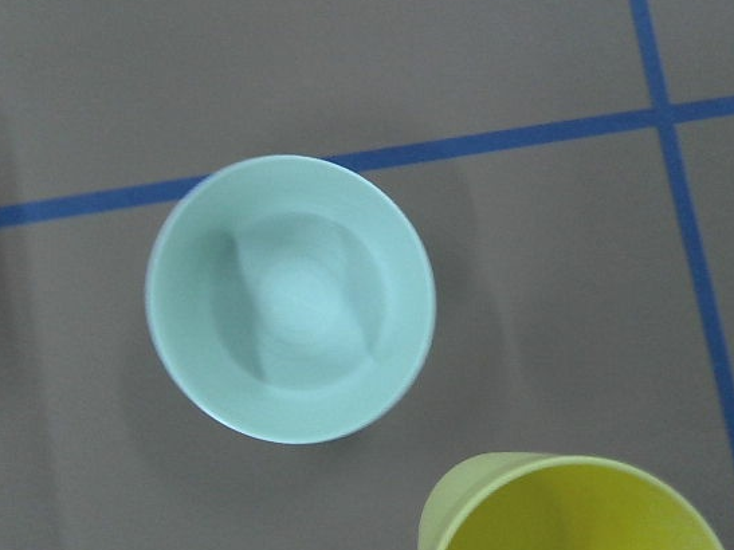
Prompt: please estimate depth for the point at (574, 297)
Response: 311 millimeters

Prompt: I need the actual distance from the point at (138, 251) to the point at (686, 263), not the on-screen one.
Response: 273 millimeters

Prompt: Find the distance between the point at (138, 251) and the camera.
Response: 301 millimeters

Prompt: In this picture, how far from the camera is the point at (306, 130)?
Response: 309 millimeters

